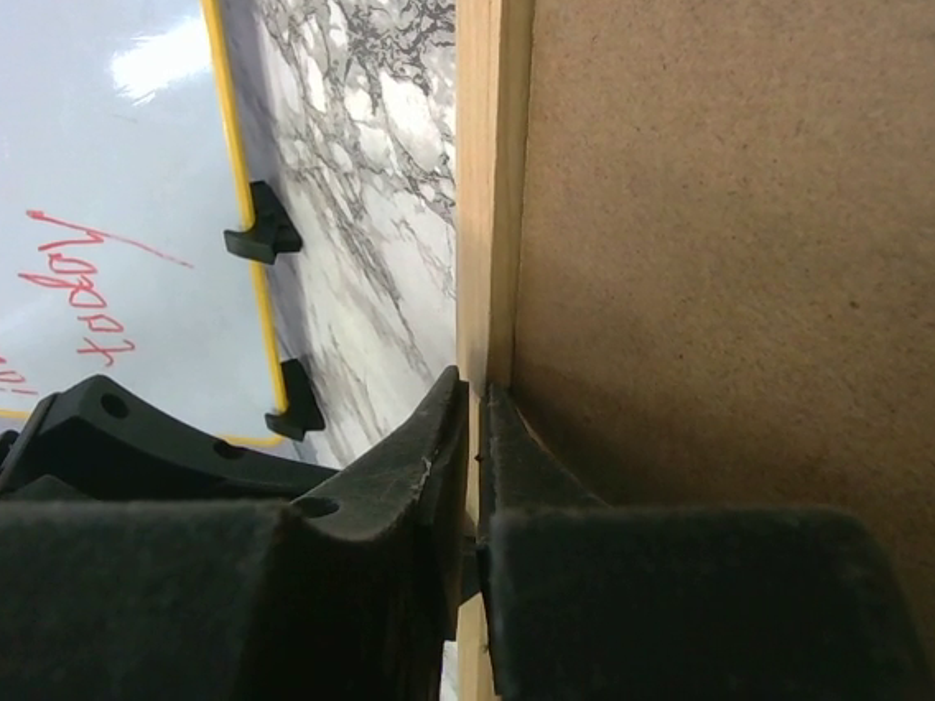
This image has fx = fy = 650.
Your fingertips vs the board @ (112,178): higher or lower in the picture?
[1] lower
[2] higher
1
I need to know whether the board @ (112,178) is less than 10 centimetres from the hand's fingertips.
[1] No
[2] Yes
1
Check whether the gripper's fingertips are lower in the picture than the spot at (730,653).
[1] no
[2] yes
1
